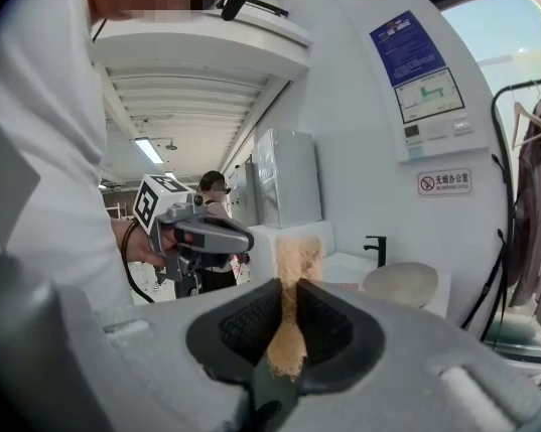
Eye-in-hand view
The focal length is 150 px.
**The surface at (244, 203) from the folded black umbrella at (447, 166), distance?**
I can't find the folded black umbrella in this picture.

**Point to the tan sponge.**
(295, 252)

